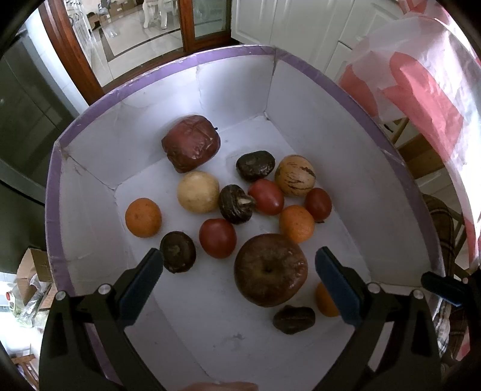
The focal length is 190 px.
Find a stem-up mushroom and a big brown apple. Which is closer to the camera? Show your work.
Stem-up mushroom: at (235, 203), depth ≈ 16.2 cm
Big brown apple: at (270, 270), depth ≈ 12.3 cm
Comparison: 12.3 < 16.2
Closer: big brown apple
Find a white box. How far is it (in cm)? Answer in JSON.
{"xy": [90, 186], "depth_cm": 13.9}
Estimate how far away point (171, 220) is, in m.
0.188
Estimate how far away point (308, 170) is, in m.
0.172
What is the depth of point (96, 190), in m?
0.152
